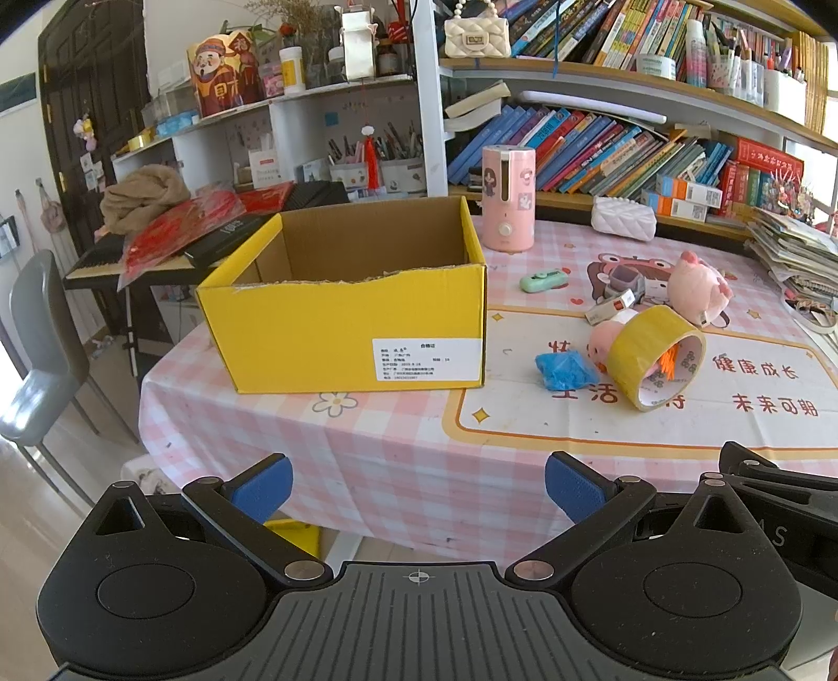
Does the blue plastic bag @ x=569, y=370 measure wider than 2cm? Reply YES or NO.
YES
In image coordinates, is the white quilted purse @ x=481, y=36 located right or left of the pink toy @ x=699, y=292?
Left
Which way in the image, up or down, should the robot move the pink toy to put it at the white quilted purse?
Up
